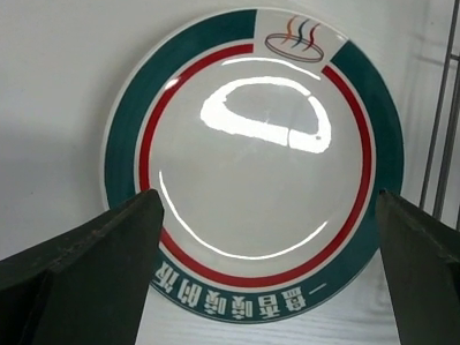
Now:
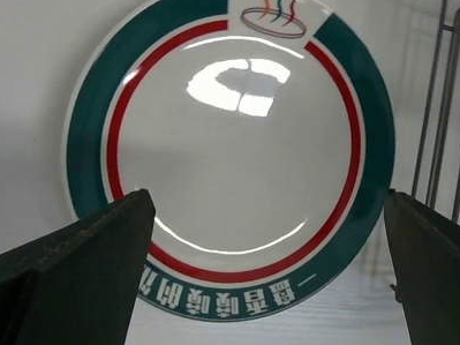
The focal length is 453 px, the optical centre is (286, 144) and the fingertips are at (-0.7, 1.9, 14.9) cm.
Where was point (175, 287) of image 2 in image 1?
[195, 288]
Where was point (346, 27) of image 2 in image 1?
[360, 52]
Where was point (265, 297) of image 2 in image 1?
[278, 302]
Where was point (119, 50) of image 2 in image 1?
[154, 68]
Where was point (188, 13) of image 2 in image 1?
[217, 37]
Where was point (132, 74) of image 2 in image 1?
[165, 89]
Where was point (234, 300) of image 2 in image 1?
[249, 304]
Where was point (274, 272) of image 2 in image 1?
[287, 280]
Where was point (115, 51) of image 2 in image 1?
[151, 69]
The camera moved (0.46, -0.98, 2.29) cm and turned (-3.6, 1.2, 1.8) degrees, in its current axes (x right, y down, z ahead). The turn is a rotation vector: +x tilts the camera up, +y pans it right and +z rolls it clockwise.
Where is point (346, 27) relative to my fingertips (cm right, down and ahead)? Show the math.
Match in image 1: (360, 52)
Lens distortion: small
Corrected for the turn = (360, 52) rotated by (3.6, -1.2, -1.8) degrees = (348, 20)
Disparity in y = 20 - 27 = -7 px, too small to triangulate
Estimated depth ≈ 28.0 cm
Right of the camera = (x - centre x) · depth / focal length = (346 - 286) · 28.0 / 453 = 3.7 cm
Down from the camera = (y - centre y) · depth / focal length = (27 - 144) · 28.0 / 453 = -7.2 cm
Offset = (right, down, depth) - fingertips = (3.7, -7.2, 28.0) - (-0.7, 1.9, 14.9) = (4.4, -9.1, 13.1) cm
If I closed now, would that point be between the fingertips? no
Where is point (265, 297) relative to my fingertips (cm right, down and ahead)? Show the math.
Match in image 1: (278, 302)
Lens distortion: small
Corrected for the turn = (278, 302) rotated by (3.6, -1.2, -1.8) degrees = (273, 271)
Disparity in y = 271 - 297 = -26 px
Pixels from centre = 271 - 144 = 127 px
Depth = (focal length · move down - pixels from centre · move ahead) / disparity = (453 · (-0.98) - 127 · 2.29) / (-26) = (-443.94 - 290.83) / (-26) = -734.77 / (-26) = 28.3 cm
Right of the camera = (x - centre x) · depth / focal length = (265 - 286) · 28.3 / 453 = -1.3 cm
Down from the camera = (y - centre y) · depth / focal length = (297 - 144) · 28.3 / 453 = 9.6 cm
Offset = (right, down, depth) - fingertips = (-1.3, 9.6, 28.3) - (-0.7, 1.9, 14.9) = (-0.6, 7.7, 13.4) cm
If I closed now, would that point be between the fingertips? no
